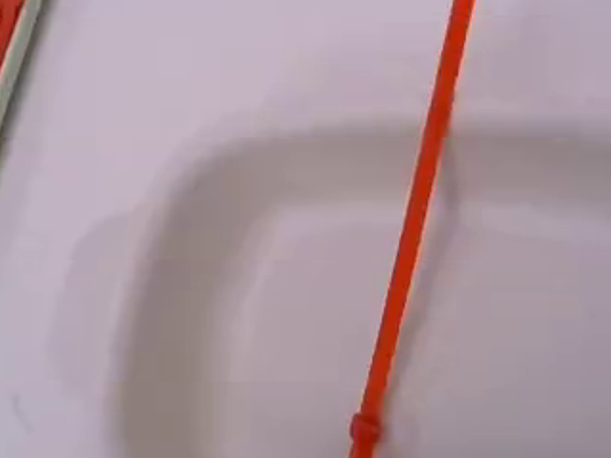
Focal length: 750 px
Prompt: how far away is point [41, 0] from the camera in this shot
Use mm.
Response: 375 millimetres

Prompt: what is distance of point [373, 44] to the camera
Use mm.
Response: 291 millimetres

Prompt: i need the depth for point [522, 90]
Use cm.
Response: 26.1 centimetres

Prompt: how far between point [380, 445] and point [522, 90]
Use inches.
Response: 5.1 inches

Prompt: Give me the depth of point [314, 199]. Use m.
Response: 0.269 metres

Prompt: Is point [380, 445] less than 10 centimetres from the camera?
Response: No

